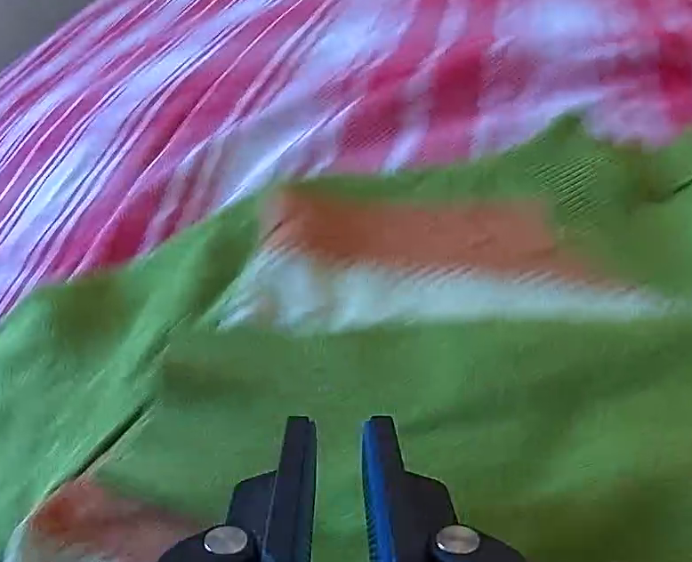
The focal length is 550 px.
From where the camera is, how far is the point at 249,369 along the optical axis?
182 mm

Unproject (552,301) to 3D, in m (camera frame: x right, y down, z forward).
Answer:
(0.069, 0.007, 0.174)

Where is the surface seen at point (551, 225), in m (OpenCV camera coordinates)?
(0.078, -0.021, 0.197)

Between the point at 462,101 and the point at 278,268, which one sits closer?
the point at 278,268

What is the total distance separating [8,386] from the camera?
0.22m

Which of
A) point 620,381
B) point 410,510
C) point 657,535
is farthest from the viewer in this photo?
point 620,381

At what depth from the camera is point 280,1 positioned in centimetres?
52.2

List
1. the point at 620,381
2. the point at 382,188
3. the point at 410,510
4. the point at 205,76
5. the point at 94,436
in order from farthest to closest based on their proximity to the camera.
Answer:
the point at 205,76
the point at 382,188
the point at 94,436
the point at 620,381
the point at 410,510

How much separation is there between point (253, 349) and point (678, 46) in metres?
0.28

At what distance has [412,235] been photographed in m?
0.21

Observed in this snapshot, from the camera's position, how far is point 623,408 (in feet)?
0.44

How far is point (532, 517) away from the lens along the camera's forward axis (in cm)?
12.5

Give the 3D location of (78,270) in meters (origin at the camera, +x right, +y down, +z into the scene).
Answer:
(-0.143, -0.006, 0.269)

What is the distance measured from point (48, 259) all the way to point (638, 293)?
30.2 cm

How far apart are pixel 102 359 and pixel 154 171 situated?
0.14 meters

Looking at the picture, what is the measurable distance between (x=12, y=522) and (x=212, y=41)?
451 mm

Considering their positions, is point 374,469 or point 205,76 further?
point 205,76

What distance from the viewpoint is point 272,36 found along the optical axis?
438mm

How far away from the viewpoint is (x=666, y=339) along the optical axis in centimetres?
14.3

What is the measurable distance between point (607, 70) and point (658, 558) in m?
0.25

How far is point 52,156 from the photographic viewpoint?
395 mm

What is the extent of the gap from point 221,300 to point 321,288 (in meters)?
0.04

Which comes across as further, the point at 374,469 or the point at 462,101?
the point at 462,101
